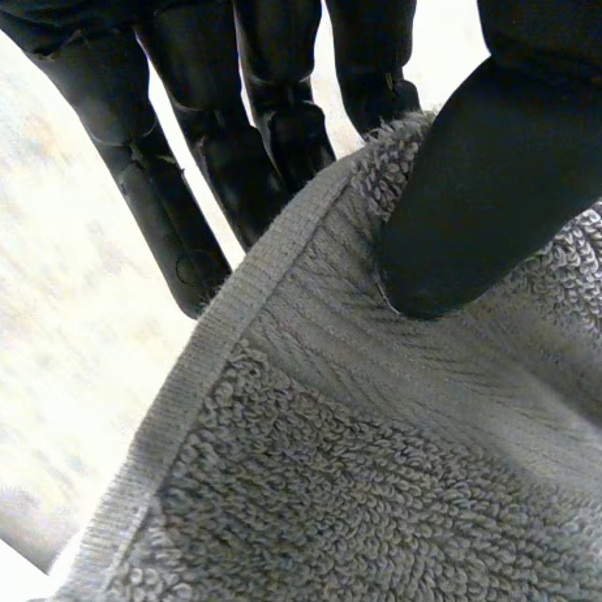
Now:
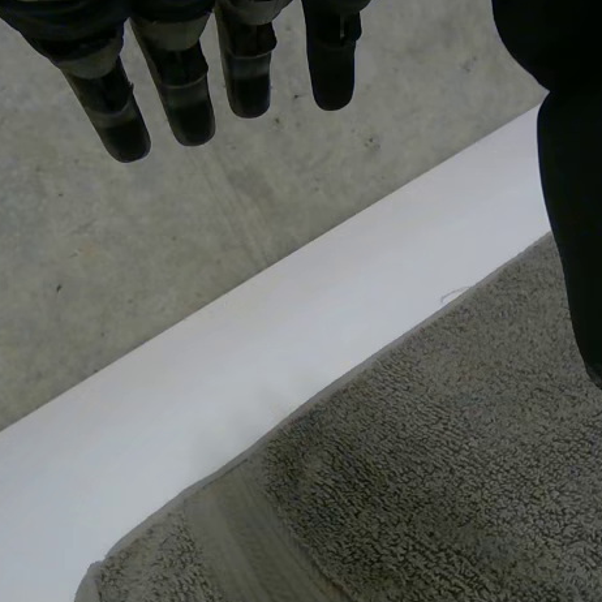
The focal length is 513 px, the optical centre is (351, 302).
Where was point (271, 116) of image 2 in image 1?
hidden
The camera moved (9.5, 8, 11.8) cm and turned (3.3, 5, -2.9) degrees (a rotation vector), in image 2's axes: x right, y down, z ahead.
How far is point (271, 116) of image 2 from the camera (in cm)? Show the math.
Same point in image 1: hidden, so can't triangulate
Estimated depth ≈ 62.0 cm
